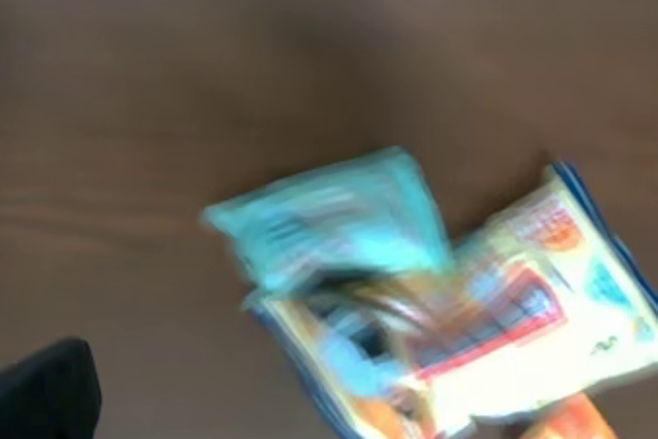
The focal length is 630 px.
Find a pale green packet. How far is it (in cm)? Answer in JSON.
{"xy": [344, 218], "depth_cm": 38.9}
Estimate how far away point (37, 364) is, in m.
0.086
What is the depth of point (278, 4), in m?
0.436
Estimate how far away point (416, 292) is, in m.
0.374
